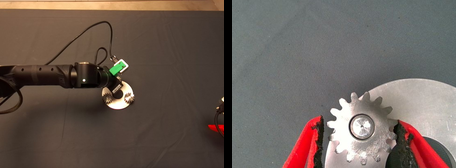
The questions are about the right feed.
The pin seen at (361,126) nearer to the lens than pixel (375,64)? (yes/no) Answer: Yes
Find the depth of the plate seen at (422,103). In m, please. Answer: About 0.112 meters
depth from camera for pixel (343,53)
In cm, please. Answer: About 13.5 centimeters
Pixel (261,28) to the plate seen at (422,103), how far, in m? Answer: About 0.151 meters
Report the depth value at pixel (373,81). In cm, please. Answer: About 12.9 centimeters
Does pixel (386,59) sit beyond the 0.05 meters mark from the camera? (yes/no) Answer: Yes
